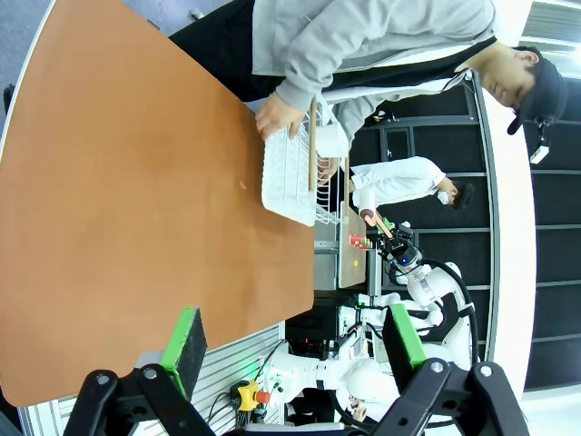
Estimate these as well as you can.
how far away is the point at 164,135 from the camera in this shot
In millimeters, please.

537 millimeters

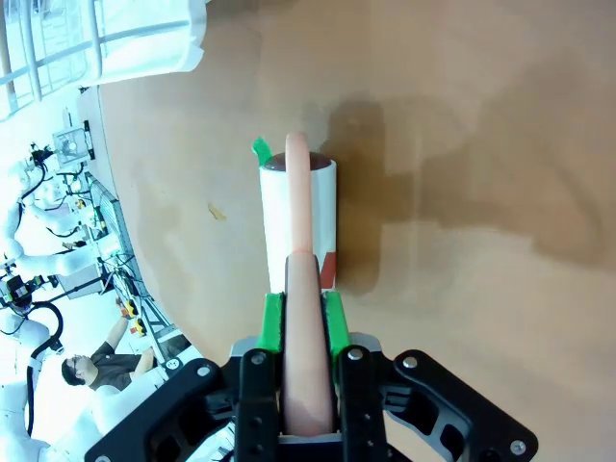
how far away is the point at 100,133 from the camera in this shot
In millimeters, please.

1556 millimeters

